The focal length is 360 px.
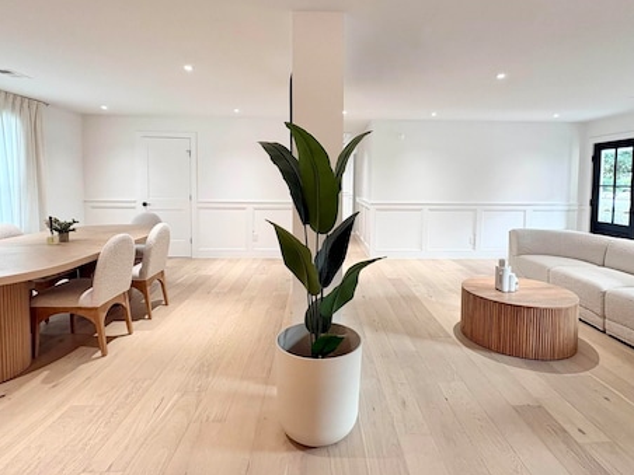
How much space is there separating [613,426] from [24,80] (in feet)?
18.5

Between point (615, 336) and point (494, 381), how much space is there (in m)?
1.44

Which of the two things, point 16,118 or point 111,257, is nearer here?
point 111,257

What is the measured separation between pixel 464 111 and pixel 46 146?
19.8ft

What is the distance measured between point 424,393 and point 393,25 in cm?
233

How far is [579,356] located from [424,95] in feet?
9.81

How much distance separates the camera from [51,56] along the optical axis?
2975 millimetres

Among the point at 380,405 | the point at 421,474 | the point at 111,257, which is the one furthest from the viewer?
the point at 111,257

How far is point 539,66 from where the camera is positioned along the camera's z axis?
293cm

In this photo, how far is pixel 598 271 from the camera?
11.7 ft

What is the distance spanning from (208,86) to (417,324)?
325cm

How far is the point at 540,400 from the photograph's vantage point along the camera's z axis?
7.21 ft

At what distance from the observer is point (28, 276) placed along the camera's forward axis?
2.27m

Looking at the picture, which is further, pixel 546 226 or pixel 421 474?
pixel 546 226

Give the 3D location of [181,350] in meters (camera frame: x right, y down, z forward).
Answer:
(-1.01, 0.83, 2.88)

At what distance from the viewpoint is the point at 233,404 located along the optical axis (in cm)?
222

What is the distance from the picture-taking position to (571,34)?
226 cm

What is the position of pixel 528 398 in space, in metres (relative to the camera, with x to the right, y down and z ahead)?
(1.27, 0.94, 2.22)

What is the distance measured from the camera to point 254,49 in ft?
8.75

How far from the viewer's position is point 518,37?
2324mm

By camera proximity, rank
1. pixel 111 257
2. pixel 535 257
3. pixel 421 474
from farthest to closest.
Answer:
pixel 535 257
pixel 111 257
pixel 421 474

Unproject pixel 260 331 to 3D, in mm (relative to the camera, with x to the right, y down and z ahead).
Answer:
(-476, 779, 3222)

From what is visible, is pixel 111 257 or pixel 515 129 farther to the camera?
pixel 515 129
